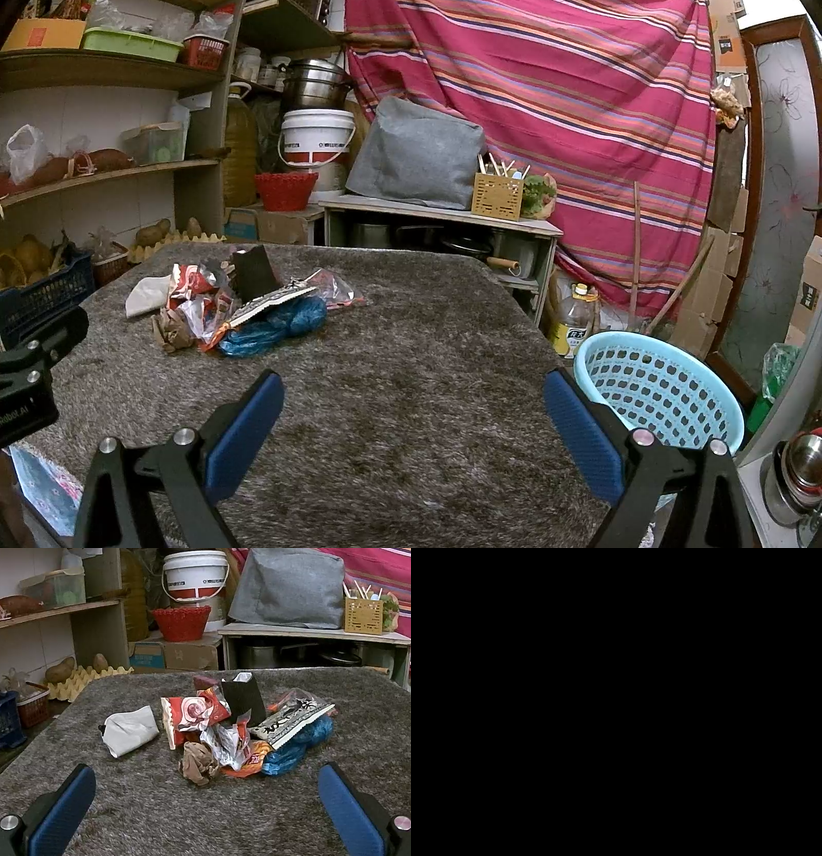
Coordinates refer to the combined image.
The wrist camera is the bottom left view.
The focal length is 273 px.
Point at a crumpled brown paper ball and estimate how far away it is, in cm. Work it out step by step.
Position in the image: (199, 762)
Opposite edges: (196, 784), (203, 744)
Size in pixels = √((203 − 196)² + (784 − 744)²) = 41 px
Real size ≈ 4.5 cm
Distance = focal length × real size / size in pixels = 273 × 4.5 / 41 = 30.0 cm
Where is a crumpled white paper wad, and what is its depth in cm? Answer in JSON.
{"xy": [130, 730], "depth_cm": 38.0}
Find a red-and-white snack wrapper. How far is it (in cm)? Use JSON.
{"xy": [192, 714], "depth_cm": 35.8}
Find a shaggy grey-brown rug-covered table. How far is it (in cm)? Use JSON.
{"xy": [205, 850], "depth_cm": 20.7}
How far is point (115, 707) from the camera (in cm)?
50.9
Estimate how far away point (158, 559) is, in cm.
120.3
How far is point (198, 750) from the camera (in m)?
0.29
